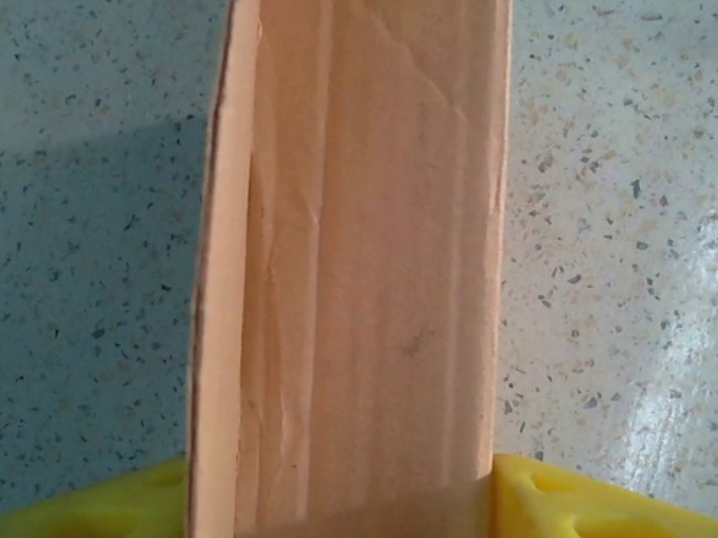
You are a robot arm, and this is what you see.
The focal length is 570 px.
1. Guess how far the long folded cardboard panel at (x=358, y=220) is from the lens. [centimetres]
About 8.0 centimetres.
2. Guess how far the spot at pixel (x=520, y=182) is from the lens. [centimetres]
About 18.1 centimetres.
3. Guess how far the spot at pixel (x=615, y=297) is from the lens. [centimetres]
About 17.6 centimetres.
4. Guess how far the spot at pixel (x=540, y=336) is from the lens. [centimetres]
About 17.8 centimetres.
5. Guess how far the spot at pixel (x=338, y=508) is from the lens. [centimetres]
About 7.7 centimetres.
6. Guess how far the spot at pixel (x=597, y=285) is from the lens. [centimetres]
About 17.7 centimetres.
